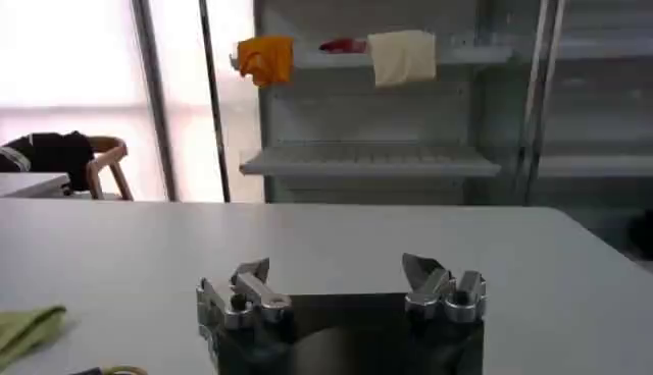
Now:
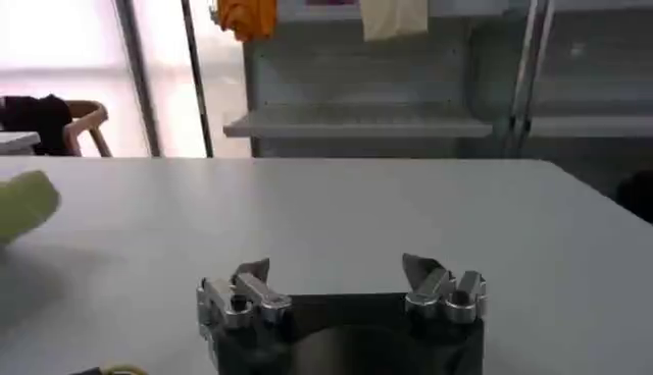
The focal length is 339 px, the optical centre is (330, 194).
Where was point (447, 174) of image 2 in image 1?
[460, 222]
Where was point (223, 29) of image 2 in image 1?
[242, 74]
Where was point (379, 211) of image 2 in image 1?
[397, 262]
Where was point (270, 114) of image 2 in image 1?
[284, 153]
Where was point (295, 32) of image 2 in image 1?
[308, 75]
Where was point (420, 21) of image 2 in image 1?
[429, 69]
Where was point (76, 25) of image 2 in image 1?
[103, 68]
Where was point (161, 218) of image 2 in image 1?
[190, 267]
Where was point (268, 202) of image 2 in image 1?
[291, 251]
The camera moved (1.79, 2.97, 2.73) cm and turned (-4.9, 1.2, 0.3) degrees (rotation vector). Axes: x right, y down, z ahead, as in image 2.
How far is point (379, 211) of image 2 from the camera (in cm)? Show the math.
In image 1: (397, 262)
Lens distortion: small
Without the rotation = (397, 262) rotated by (4.9, -1.2, -0.3) degrees = (389, 232)
Shift in y = 232 − 211 = 21 px
Pixels from centre = 232 − 194 = 38 px
Depth = (focal length × move down − pixels from centre × move ahead) / shift = (339 × 2.97 − 38 × 2.73) / 21 = (1006.83 − 103.74) / 21 = 903.09 / 21 = 43.0 cm
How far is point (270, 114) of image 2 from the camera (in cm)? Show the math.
In image 1: (284, 153)
Lens distortion: small
Without the rotation = (284, 153) rotated by (4.9, -1.2, -0.3) degrees = (276, 123)
Shift in y = 123 − 114 = 9 px, too small to triangulate
Estimated depth ≈ 132.5 cm
